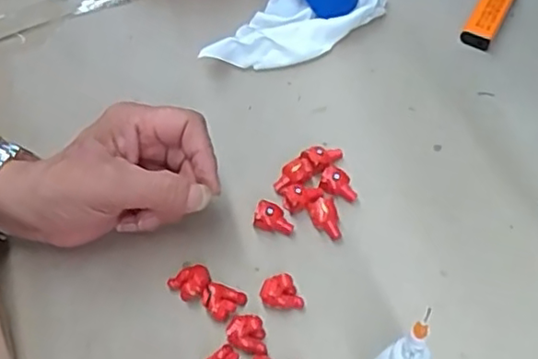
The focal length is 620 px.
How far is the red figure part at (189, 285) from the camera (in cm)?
36.0
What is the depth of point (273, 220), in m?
0.374
